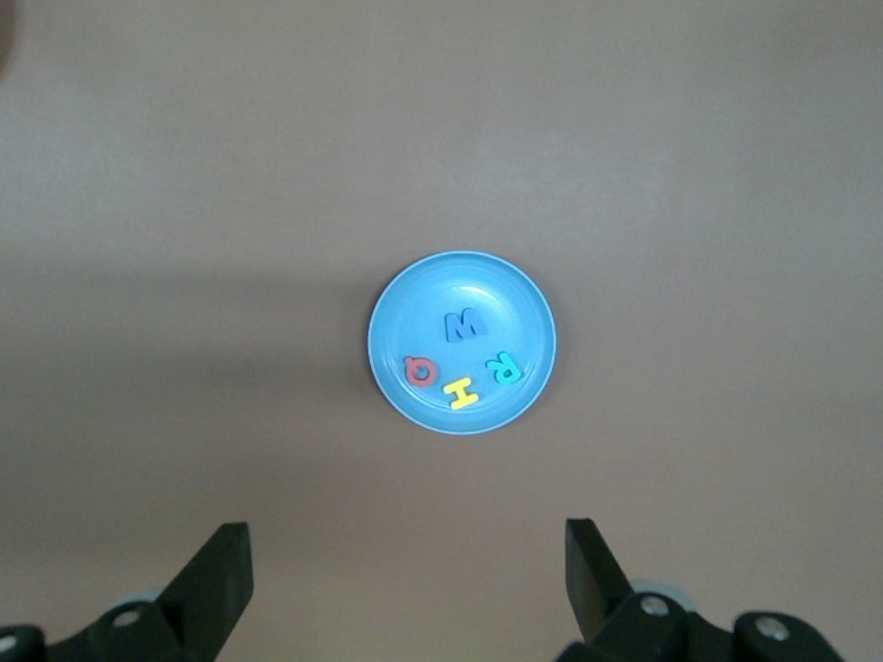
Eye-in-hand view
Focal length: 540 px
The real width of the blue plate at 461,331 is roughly 19.6 centimetres.
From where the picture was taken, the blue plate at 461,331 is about 57.5 centimetres away.
